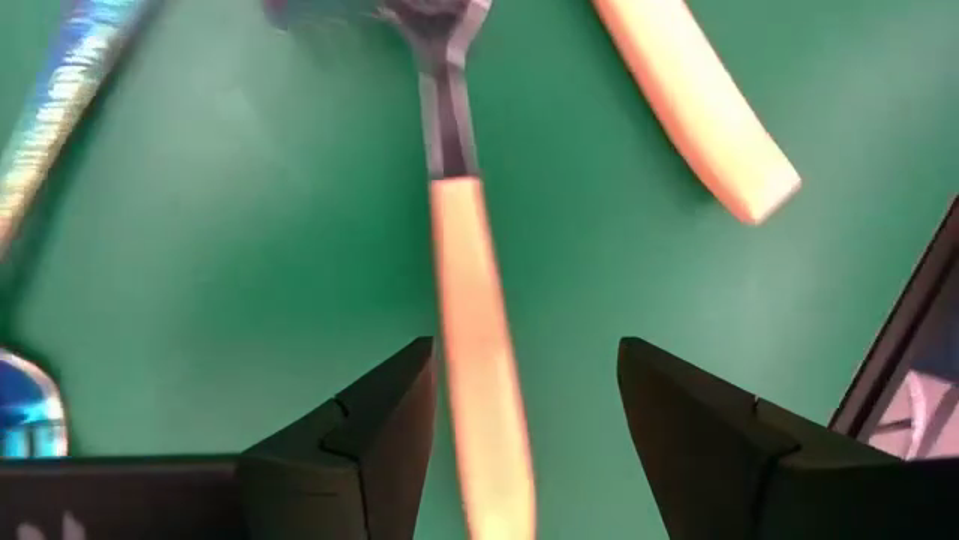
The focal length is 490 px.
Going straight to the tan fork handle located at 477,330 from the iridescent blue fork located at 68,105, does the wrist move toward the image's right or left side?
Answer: Right.
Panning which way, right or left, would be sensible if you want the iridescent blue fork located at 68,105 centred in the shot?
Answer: Left.
